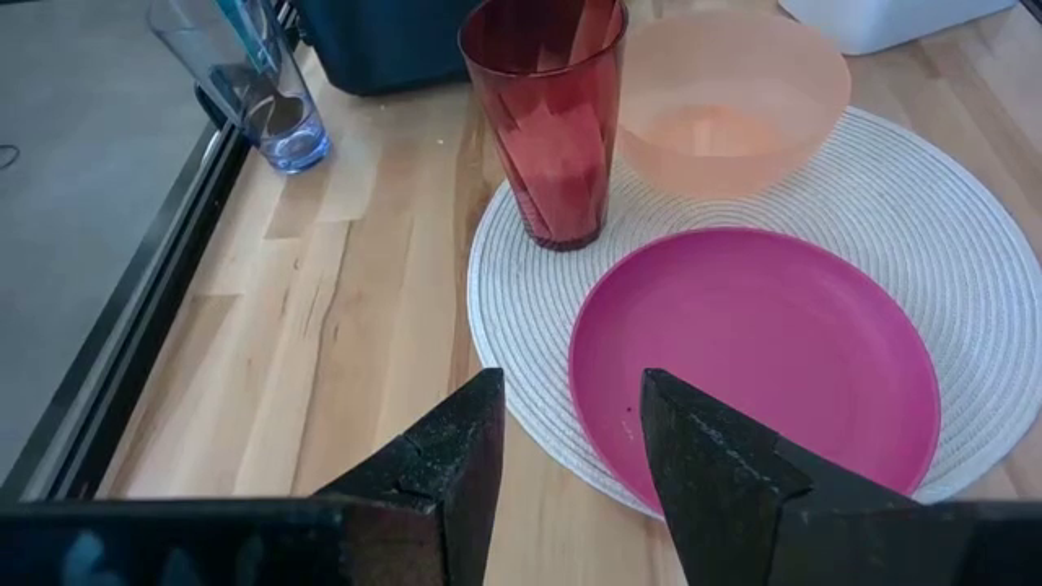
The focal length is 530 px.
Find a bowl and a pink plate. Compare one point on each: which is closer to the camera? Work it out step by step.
Bowl: at (736, 75), depth ~ 43.8 cm
Pink plate: at (736, 308), depth ~ 33.7 cm
Compare the depths: 33.7 < 43.8
Answer: pink plate
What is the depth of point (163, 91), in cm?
214.7
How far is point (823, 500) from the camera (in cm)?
5.7
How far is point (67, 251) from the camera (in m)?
1.705
